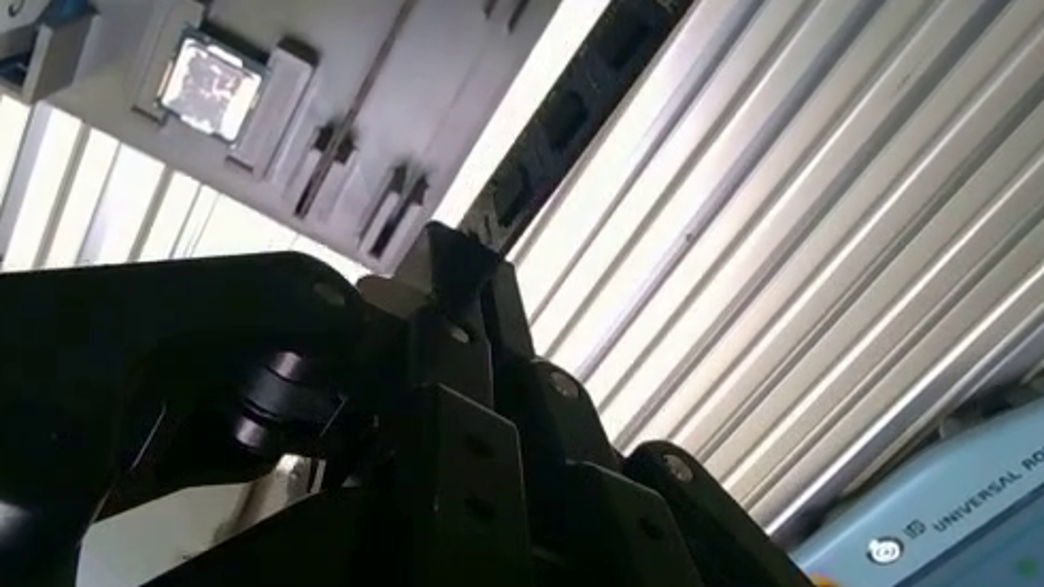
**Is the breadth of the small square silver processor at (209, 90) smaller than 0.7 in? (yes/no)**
No.

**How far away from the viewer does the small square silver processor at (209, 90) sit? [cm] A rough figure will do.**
Roughly 33 cm.

